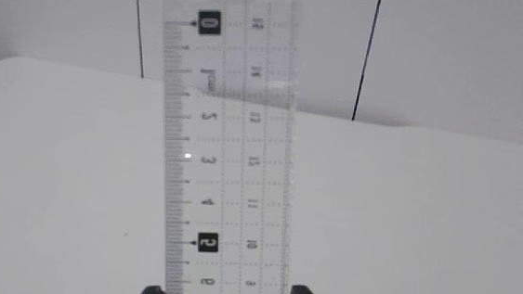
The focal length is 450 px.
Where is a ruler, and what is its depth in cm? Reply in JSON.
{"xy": [228, 49], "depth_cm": 10.5}
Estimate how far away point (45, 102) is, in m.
0.746
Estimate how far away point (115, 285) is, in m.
0.417
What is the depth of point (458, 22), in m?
0.638
